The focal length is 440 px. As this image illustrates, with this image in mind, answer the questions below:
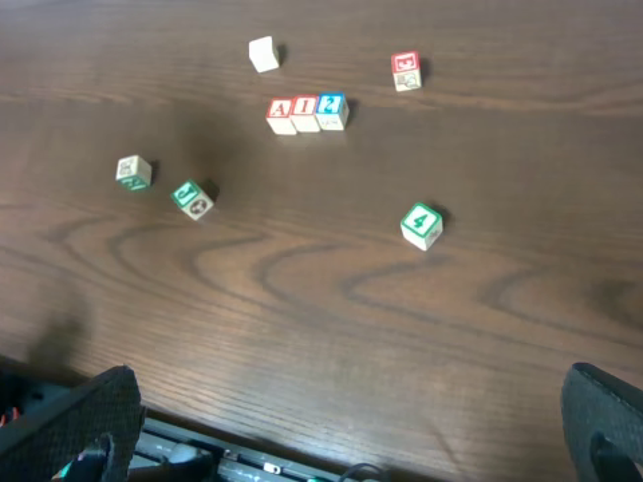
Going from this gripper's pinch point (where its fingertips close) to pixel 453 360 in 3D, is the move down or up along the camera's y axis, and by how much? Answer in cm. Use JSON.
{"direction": "down", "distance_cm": 7.2}

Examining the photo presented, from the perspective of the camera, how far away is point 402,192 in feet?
1.514

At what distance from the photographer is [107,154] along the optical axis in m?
0.617

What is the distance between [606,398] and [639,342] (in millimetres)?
345

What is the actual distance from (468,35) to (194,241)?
413 millimetres

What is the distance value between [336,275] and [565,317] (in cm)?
21.5

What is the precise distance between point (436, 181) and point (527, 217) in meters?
0.098

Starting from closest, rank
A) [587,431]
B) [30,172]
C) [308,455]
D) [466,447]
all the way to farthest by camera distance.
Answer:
[587,431] → [466,447] → [308,455] → [30,172]

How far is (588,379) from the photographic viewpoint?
0.081 metres

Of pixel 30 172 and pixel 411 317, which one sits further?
pixel 30 172

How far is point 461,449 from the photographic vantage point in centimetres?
35.3

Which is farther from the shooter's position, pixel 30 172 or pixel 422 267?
pixel 30 172

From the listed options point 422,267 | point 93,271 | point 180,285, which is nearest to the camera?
point 422,267

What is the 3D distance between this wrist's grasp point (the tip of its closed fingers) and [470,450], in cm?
31.3

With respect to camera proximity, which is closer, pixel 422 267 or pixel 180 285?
pixel 422 267

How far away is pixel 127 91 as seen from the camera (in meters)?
0.660

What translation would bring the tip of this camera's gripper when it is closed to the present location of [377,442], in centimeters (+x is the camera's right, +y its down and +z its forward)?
(4.4, 14.0, 27.9)

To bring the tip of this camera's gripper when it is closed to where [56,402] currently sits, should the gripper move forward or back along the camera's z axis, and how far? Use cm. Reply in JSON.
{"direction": "back", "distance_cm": 1.8}

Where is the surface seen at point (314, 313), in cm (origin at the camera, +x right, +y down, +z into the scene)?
(-0.7, 7.3, 43.7)

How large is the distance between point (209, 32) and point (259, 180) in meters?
0.295

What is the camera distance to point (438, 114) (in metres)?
0.487

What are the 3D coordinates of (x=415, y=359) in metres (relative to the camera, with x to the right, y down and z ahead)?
(0.086, 0.108, 0.391)

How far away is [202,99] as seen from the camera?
607 mm

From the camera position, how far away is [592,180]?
407 mm

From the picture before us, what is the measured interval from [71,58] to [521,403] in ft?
2.702

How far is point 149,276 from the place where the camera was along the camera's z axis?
514mm

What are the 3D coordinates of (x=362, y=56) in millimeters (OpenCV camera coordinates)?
(53, -237, 555)
